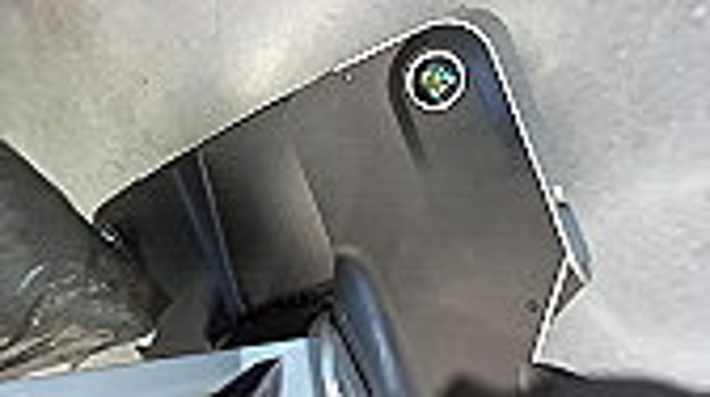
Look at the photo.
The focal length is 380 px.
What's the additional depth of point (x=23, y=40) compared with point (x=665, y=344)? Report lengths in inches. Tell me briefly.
11.8 in behind.
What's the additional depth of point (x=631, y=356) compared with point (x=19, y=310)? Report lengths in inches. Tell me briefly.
10.3 in behind.
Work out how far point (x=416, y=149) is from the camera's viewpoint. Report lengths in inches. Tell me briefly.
Maybe 14.8 in.
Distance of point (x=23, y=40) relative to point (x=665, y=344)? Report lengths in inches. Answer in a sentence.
The distance is about 57.1 in.
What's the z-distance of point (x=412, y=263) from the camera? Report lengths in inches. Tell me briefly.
Somewhere near 15.6 in.
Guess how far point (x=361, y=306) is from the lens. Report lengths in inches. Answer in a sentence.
It's about 15.9 in away.
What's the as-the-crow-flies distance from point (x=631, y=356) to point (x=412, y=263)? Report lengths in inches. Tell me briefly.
Roughly 19.7 in.
